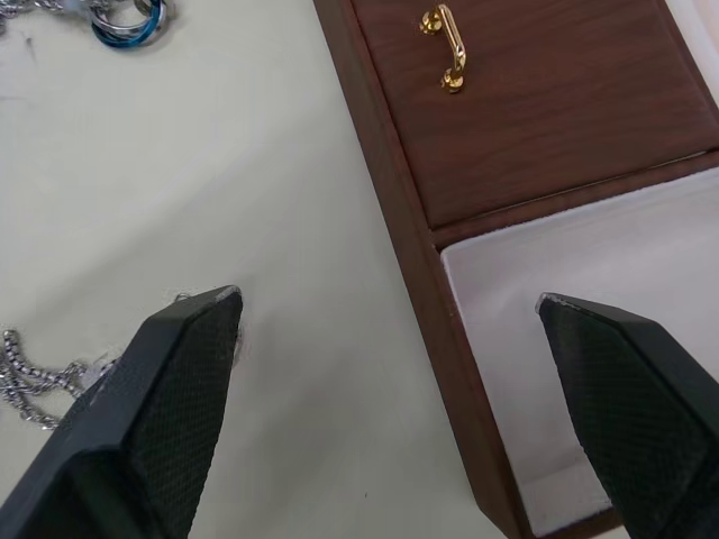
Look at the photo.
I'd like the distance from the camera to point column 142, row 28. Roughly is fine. I'd say 13 cm.
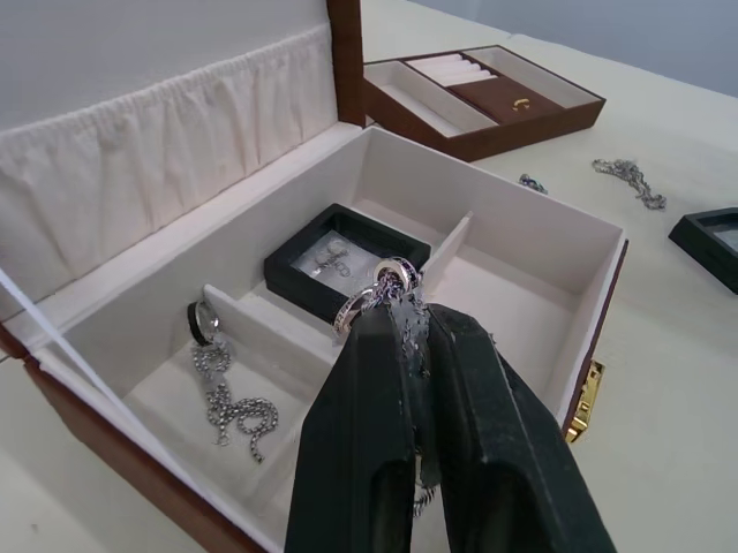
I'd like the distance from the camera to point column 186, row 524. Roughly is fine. I'd say 15 cm.
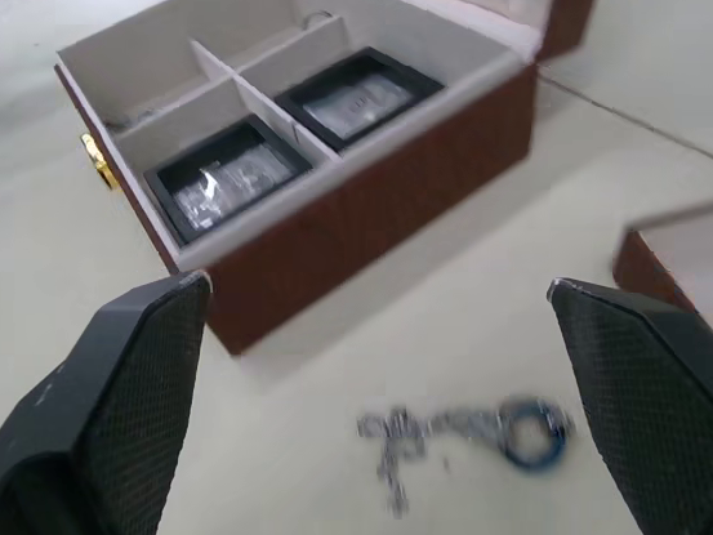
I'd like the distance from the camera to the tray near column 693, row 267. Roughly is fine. I'd say 19 cm.
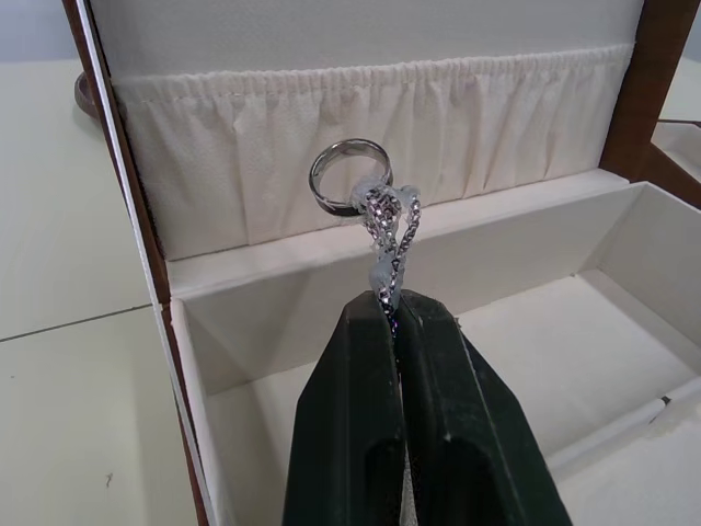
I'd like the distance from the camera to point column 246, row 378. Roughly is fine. I'd say 17 cm.
